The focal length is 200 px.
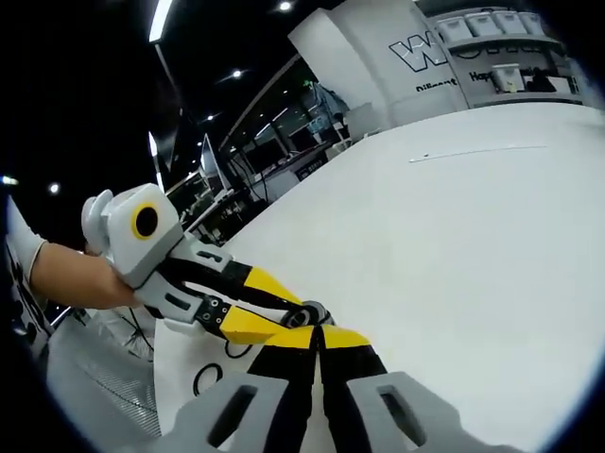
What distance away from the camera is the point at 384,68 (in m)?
1.625

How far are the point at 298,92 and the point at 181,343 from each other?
4025 mm

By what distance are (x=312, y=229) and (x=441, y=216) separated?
0.628 ft

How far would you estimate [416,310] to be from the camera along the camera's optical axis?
111 millimetres

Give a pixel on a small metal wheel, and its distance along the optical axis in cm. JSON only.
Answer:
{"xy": [314, 310], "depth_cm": 14.0}

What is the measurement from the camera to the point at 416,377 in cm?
7.5

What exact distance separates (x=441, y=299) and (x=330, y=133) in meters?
2.584

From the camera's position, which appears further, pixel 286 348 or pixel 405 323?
pixel 405 323

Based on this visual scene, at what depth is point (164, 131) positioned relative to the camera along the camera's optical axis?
0.582m

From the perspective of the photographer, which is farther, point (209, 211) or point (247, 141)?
point (247, 141)

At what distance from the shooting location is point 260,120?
3.967 m

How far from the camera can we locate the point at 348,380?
55mm

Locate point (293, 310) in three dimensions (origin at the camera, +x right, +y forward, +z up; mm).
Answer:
(-14, 147, -61)

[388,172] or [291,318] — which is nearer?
[291,318]

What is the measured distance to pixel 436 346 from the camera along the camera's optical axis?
0.272 feet

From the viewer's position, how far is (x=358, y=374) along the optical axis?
5.9 cm

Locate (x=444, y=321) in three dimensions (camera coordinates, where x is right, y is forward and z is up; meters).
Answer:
(0.080, 0.092, -0.054)

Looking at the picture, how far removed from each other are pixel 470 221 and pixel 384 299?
0.358 ft
